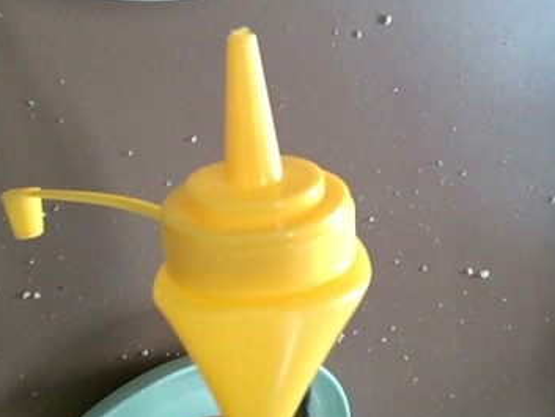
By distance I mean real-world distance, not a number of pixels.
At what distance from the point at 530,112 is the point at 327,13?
0.580 feet

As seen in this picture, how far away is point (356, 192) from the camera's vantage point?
33.8 centimetres

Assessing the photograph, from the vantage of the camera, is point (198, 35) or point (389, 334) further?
point (389, 334)

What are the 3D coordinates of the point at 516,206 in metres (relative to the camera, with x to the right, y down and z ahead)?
(0.168, -0.001, 0.418)

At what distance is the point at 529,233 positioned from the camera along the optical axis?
17.35 inches

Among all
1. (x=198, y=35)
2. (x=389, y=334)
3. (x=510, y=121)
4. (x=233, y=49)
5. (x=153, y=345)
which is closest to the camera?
(x=233, y=49)

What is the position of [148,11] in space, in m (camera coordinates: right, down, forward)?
(-0.051, -0.078, 0.240)

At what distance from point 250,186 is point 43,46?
0.147 metres

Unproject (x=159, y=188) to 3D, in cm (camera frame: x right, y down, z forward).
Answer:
(-5.3, -0.9, 27.8)

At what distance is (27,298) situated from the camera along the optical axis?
27.0 cm

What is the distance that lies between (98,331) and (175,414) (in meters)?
0.071

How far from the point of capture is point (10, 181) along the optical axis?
0.245 metres

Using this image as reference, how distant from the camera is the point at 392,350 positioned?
1.373 ft

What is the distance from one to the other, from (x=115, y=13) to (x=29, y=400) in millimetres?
181

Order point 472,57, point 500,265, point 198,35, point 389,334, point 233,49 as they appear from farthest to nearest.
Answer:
1. point 500,265
2. point 389,334
3. point 472,57
4. point 198,35
5. point 233,49

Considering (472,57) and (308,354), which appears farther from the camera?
(472,57)

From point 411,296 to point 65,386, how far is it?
21.7 cm

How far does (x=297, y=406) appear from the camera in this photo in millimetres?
125

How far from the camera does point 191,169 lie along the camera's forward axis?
281mm

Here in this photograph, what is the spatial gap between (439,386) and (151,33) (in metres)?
0.353

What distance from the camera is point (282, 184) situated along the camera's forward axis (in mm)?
120

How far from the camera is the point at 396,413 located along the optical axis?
1.497 feet

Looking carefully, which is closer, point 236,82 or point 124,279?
point 236,82
